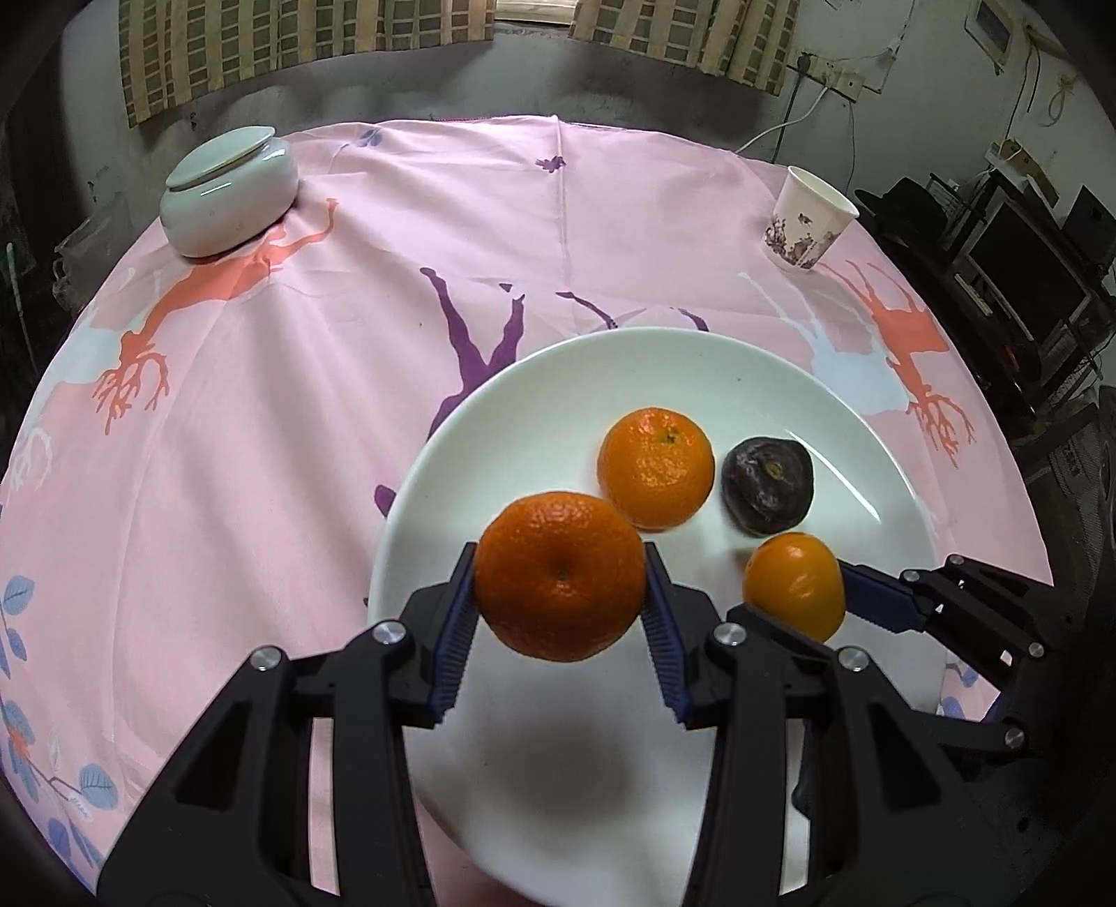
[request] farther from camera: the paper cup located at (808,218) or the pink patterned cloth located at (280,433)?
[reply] The paper cup.
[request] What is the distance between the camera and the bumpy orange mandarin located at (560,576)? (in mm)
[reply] 94 millimeters.
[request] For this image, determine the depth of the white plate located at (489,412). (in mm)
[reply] 163 millimeters.
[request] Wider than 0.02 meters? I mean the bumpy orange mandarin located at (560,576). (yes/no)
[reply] Yes.
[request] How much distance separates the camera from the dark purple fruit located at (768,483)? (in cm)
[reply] 16.7 centimeters.
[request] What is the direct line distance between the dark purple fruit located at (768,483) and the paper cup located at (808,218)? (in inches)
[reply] 10.0 inches.
